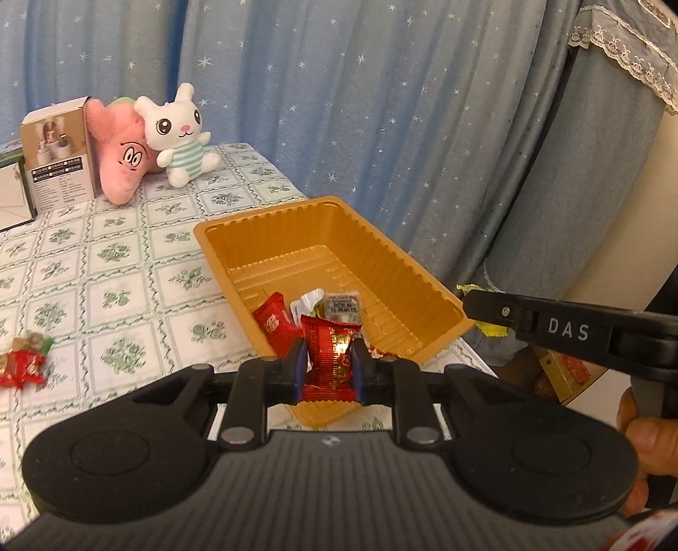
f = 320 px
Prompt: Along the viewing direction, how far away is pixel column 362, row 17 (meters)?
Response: About 0.639 meters from the camera.

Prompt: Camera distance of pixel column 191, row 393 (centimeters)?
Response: It's roughly 7.7 centimeters from the lens.

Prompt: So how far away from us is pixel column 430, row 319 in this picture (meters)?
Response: About 0.350 meters.

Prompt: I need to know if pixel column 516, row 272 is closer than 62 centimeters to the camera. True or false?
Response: false

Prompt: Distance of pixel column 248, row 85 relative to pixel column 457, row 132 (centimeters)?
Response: About 70.0 centimeters apart.

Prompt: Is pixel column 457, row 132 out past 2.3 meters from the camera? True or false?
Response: false

